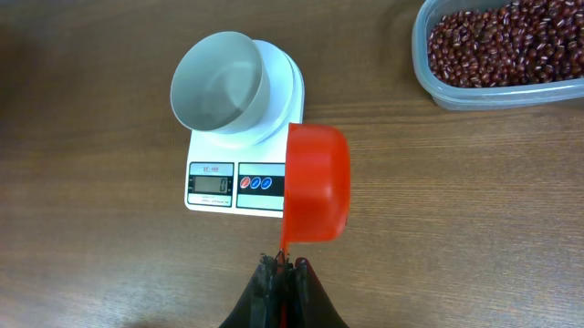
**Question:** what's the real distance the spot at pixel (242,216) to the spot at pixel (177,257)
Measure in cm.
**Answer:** Just about 10.9 centimeters.

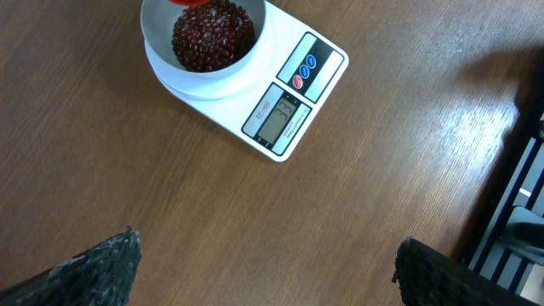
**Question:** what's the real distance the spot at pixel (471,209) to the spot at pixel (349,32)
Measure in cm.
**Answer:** Just about 25.7 centimeters.

